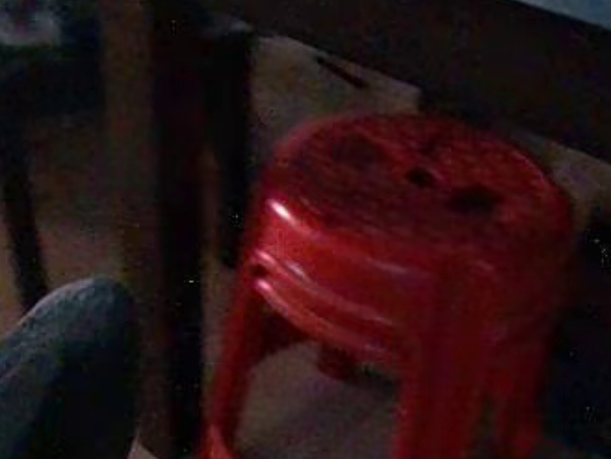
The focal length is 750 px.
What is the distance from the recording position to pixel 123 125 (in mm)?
665

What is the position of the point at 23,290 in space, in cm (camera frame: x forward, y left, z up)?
(100.9, 37.5, -8.4)

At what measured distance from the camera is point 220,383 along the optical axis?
76.3 centimetres

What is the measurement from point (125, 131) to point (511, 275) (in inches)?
13.80

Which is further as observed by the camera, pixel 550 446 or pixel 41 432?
pixel 550 446

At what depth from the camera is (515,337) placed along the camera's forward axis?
1.985ft

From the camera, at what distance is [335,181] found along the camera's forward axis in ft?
2.061

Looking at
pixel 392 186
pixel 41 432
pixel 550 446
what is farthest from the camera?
pixel 550 446

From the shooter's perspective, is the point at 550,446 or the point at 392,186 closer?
the point at 392,186

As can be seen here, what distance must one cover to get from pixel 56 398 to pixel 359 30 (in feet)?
1.372

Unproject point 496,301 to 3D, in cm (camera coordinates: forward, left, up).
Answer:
(56.7, -14.7, -5.6)

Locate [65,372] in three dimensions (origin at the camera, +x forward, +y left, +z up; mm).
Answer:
(75, 24, -14)

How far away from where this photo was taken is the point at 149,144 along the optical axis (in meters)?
0.658

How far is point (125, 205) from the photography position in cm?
71.4

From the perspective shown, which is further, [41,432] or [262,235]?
[262,235]

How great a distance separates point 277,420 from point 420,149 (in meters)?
0.425

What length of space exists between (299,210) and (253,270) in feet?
0.272

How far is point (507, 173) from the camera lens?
2.150 ft

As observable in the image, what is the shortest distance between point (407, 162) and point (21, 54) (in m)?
0.510

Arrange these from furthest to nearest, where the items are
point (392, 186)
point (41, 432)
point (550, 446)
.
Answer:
1. point (550, 446)
2. point (392, 186)
3. point (41, 432)

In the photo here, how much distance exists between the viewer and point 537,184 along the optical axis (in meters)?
0.646

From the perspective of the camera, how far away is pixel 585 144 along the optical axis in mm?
402

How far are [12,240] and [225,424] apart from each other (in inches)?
15.35
